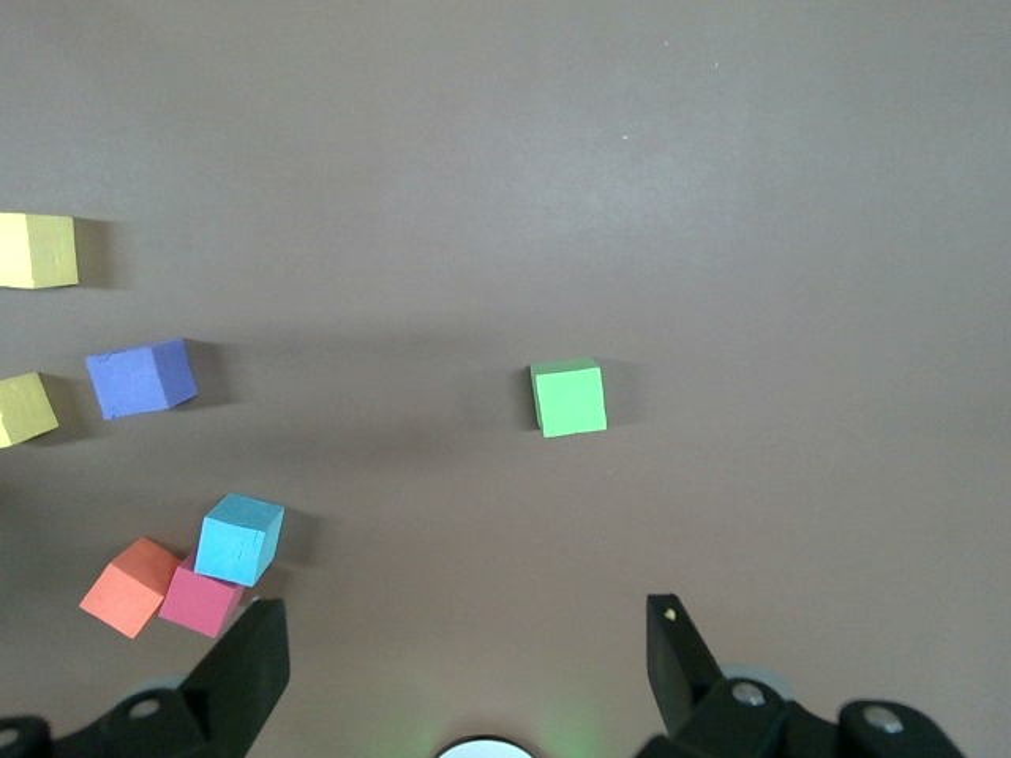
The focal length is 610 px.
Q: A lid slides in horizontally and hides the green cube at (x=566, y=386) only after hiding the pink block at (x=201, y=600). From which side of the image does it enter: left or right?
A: Left.
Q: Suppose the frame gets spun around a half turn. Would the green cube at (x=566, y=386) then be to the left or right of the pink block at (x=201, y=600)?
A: Left.
